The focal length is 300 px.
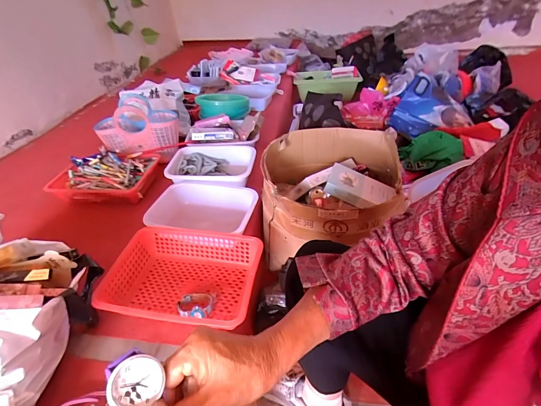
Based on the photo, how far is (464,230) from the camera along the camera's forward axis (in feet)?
0.869

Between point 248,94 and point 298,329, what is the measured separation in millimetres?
1531

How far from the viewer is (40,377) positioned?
1.704ft

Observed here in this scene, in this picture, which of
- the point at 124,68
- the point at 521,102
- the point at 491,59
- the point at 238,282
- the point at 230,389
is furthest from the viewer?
the point at 124,68

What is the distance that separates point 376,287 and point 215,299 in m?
0.447

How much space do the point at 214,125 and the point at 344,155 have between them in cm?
53.7

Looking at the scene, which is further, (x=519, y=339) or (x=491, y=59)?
(x=491, y=59)

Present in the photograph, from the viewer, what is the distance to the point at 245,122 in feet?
3.823

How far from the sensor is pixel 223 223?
3.067 ft

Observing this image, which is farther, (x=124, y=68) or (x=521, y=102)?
(x=124, y=68)

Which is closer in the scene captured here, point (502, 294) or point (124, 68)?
point (502, 294)

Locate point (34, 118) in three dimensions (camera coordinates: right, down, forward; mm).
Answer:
(-1230, -440, 1572)

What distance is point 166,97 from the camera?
1.268 meters

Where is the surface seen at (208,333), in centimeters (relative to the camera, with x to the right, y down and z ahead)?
(-5.5, 11.4, 26.5)

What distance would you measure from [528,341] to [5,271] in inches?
28.47

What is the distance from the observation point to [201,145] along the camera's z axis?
113.8 cm

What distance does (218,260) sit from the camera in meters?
0.777

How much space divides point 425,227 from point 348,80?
6.333 feet

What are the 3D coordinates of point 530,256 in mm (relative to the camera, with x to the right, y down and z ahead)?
(154, 32, 179)

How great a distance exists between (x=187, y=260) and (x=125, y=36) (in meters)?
2.063

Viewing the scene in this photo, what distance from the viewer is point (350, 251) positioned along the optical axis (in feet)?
1.200

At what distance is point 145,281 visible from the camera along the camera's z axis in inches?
29.18

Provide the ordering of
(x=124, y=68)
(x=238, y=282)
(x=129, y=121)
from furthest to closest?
(x=124, y=68) → (x=129, y=121) → (x=238, y=282)
